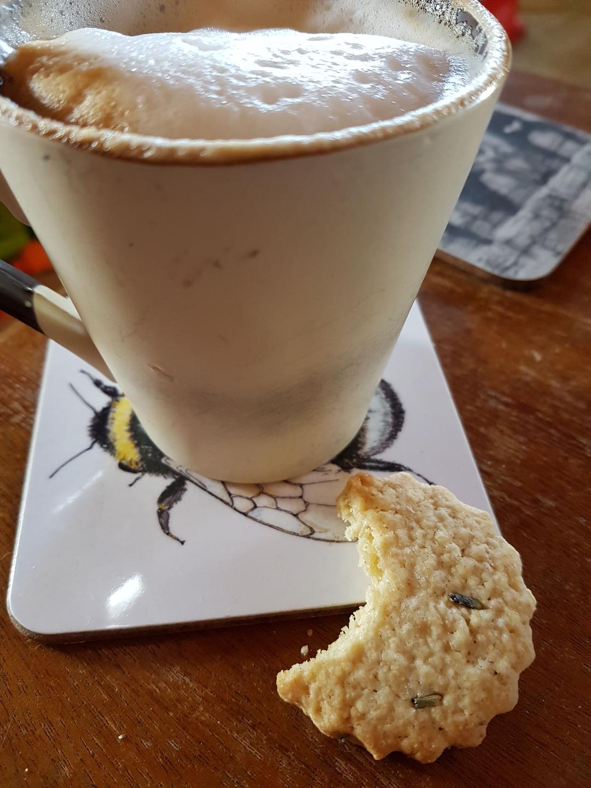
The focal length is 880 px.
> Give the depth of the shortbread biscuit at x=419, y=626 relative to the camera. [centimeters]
It's about 16.0 cm away.
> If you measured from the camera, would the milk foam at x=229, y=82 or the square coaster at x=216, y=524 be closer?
Should be the milk foam.
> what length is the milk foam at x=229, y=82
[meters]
0.077 m.
